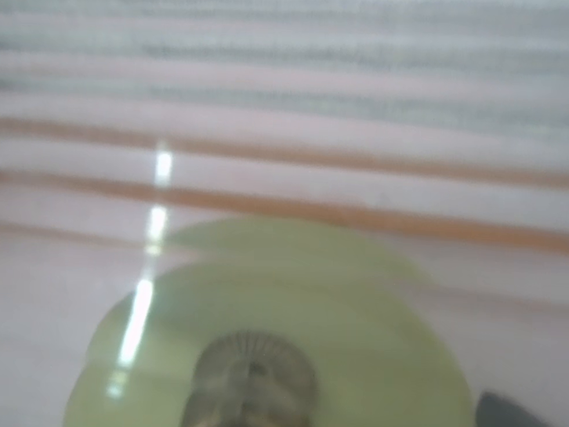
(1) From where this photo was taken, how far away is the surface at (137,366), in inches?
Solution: 3.0 in
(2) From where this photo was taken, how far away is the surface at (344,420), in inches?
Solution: 2.4 in
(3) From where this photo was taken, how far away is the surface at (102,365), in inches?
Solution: 3.1 in
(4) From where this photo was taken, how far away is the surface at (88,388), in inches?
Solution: 3.0 in
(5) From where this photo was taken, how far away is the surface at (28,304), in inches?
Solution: 8.0 in
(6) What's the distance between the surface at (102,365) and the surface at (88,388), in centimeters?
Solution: 0.5 cm
